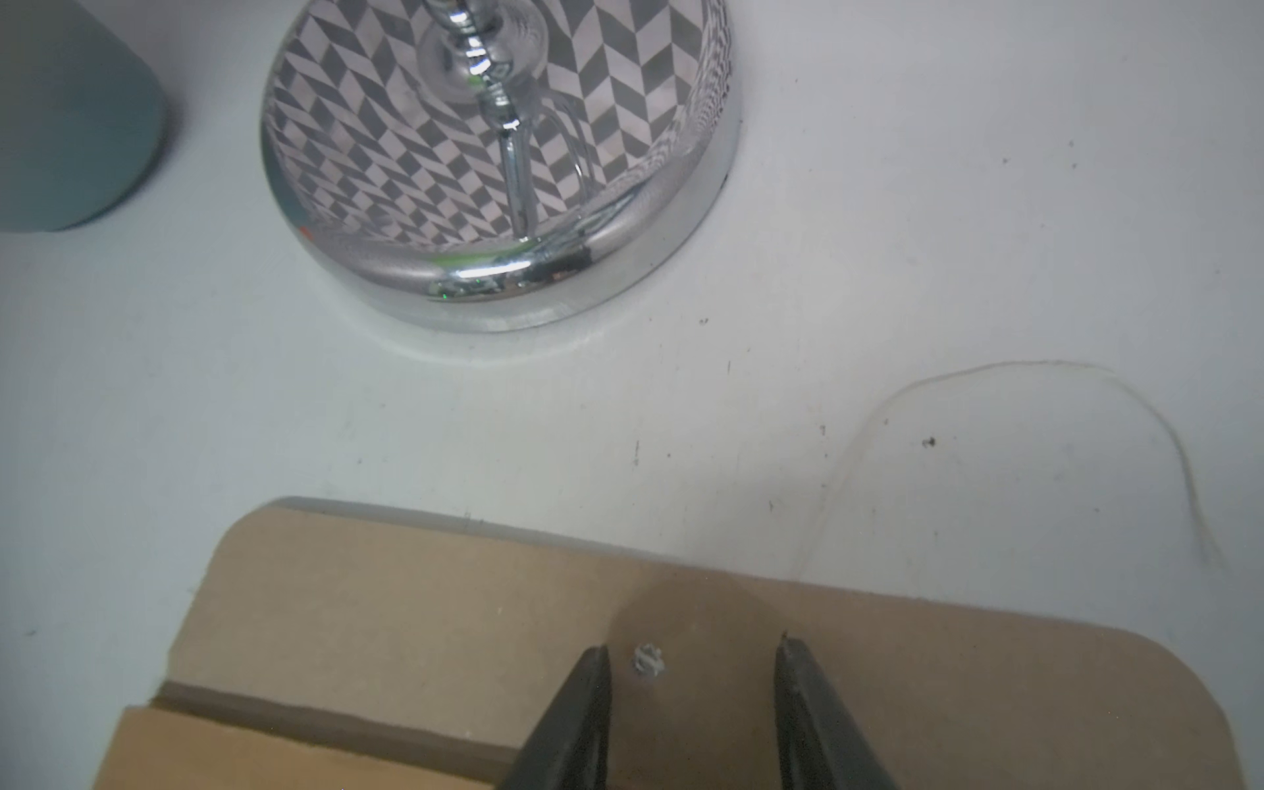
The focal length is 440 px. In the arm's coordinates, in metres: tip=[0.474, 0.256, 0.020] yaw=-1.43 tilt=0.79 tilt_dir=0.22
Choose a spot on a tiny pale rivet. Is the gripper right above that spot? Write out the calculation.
Tiny pale rivet: at (647, 661)
Where the gripper would land: (680, 656)
Error right in the picture ~ -0.007 m
Error up in the picture ~ -0.002 m
Picture right, in the arm's axes = (cos(yaw), sin(yaw)) = (cos(-1.43), sin(-1.43)) = (0.140, -0.990)
Picture up, in the arm's axes = (-sin(yaw), cos(yaw)) = (0.990, 0.140)
Move = error right * picture right + error up * picture up = -0.007 * (0.140, -0.990) + (-0.002) * (0.990, 0.140) = (-0.003, 0.007) m
New position = tip + move = (0.474, 0.256) + (-0.003, 0.007) = (0.471, 0.263) m
Length of the move = sqrt((-0.003)**2 + 0.007**2) = 0.008 m
Lined up (within 0.02 m)? 0.008 < 0.02, so yes
